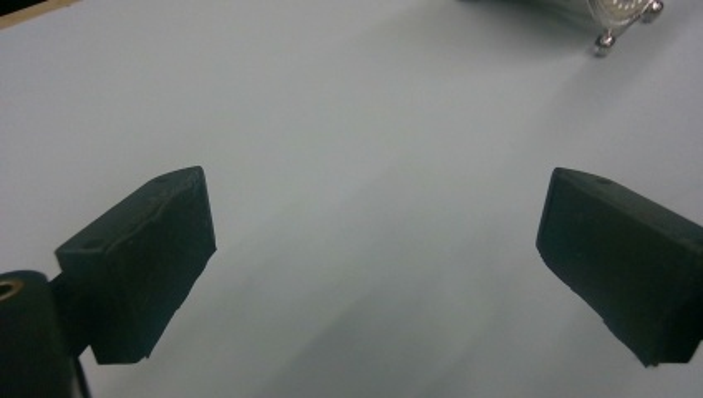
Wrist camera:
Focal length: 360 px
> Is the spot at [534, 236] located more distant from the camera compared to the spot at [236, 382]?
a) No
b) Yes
b)
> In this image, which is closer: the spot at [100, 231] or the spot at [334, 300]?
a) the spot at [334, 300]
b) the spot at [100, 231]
b)
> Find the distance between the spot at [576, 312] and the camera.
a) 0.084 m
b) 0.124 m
b)
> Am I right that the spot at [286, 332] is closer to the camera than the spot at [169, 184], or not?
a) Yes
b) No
b)
